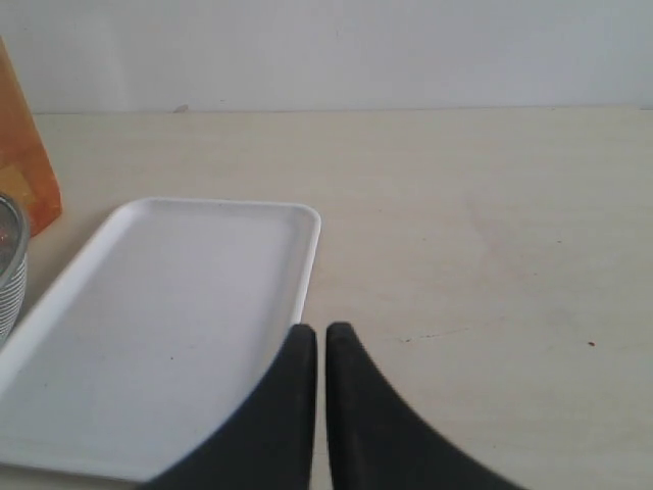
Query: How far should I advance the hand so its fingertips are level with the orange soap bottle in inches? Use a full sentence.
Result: Along the tool axis, the orange soap bottle sits beyond the tool tip by 12.7 in.
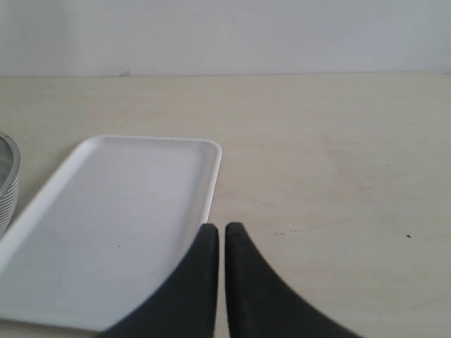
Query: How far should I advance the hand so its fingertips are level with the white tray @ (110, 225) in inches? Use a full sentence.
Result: Along the tool axis, the white tray sits beyond the tool tip by 8.7 in.
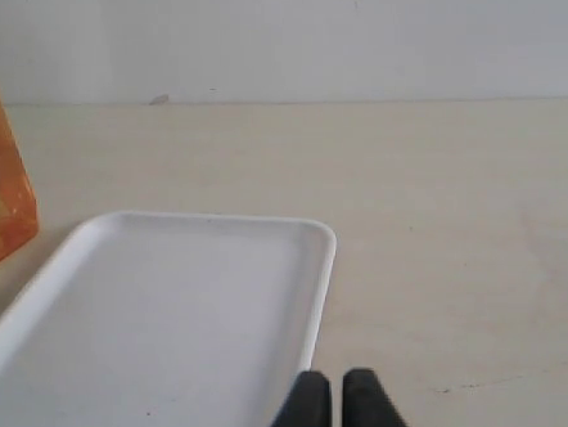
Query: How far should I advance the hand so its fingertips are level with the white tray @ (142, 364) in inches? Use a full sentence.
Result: Along the tool axis, the white tray sits beyond the tool tip by 9.1 in.
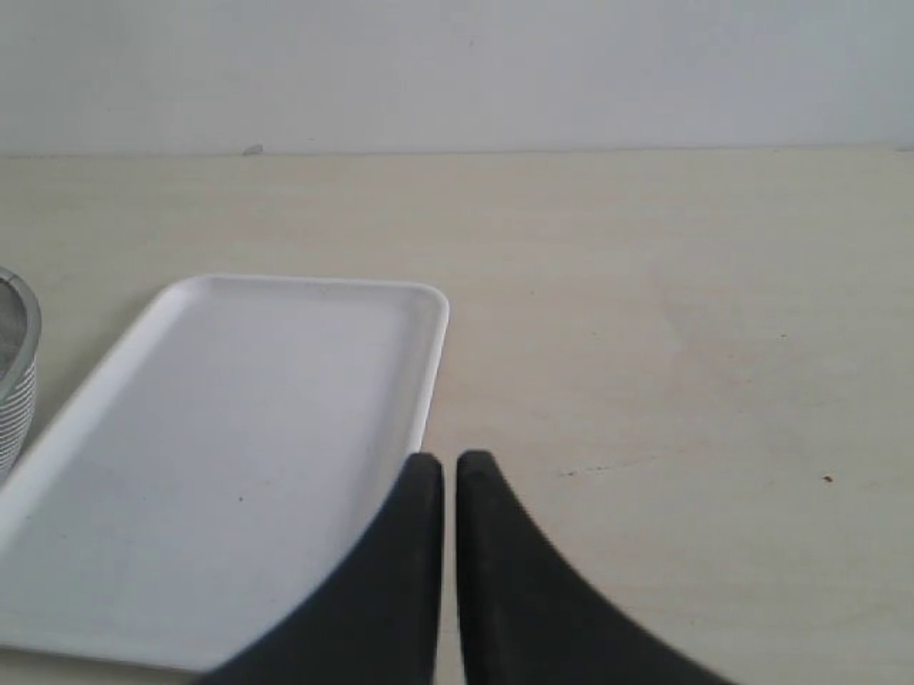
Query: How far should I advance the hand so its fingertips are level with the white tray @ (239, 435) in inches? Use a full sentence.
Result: Along the tool axis, the white tray sits beyond the tool tip by 9.3 in.
